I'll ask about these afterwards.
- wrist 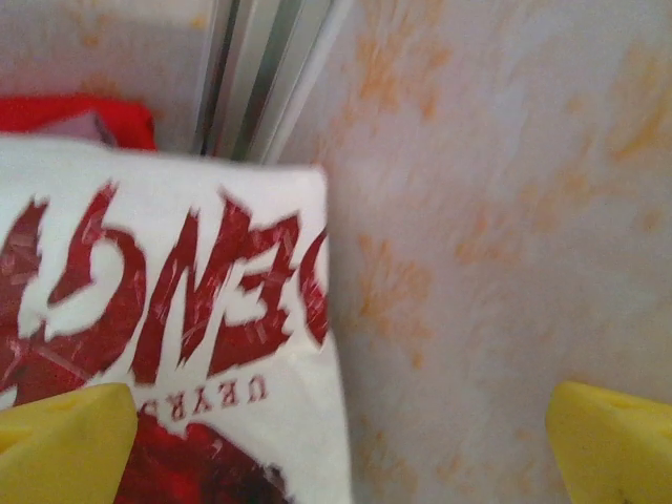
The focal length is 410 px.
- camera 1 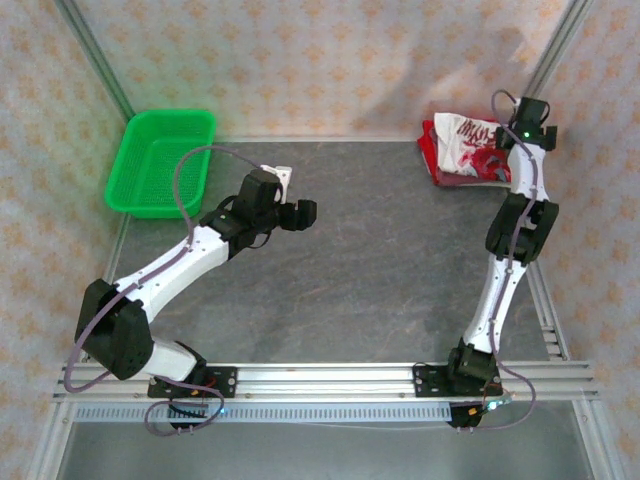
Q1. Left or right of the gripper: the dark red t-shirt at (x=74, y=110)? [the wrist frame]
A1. Left

